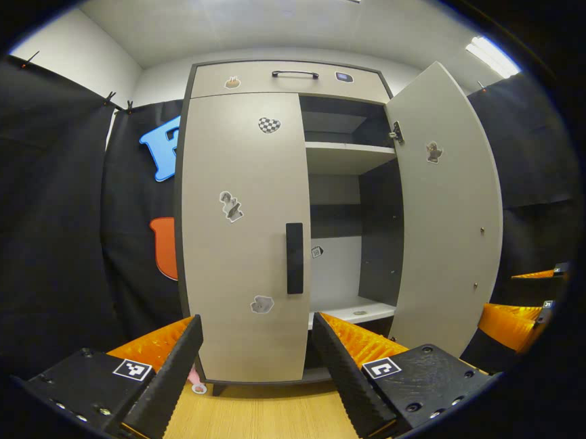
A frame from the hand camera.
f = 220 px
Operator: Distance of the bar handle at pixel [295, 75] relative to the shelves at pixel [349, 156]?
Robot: 27.5 centimeters
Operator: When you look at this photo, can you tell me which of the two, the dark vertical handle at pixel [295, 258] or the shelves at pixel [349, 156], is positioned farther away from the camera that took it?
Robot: The shelves
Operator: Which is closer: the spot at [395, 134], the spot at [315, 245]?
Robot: The spot at [395, 134]
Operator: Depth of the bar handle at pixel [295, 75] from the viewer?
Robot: 43.3 centimeters
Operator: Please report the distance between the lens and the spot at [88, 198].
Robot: 59.1 centimeters
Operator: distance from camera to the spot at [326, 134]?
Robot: 71.1 centimeters
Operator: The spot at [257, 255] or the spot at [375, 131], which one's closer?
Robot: The spot at [257, 255]
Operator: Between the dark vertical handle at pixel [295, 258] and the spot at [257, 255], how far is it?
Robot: 7.3 centimeters
